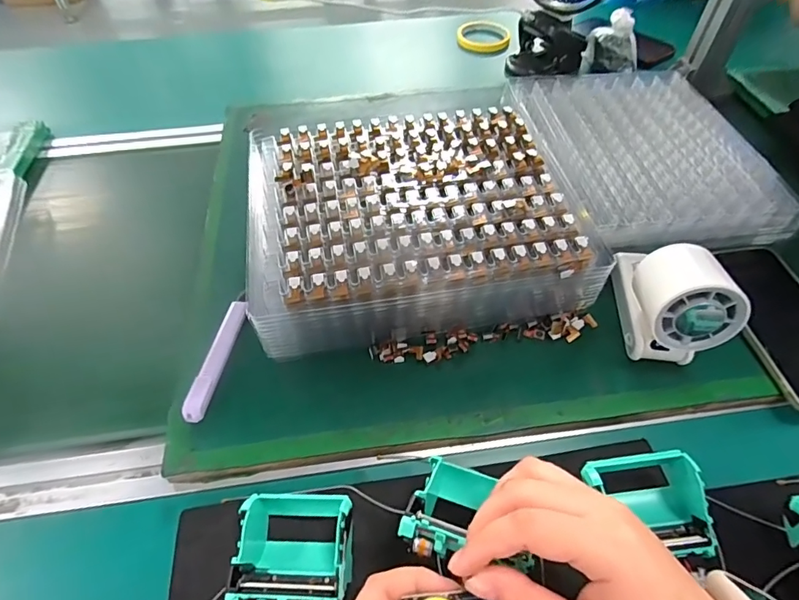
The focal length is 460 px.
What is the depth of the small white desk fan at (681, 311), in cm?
36.7
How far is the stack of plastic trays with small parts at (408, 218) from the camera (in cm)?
42.6
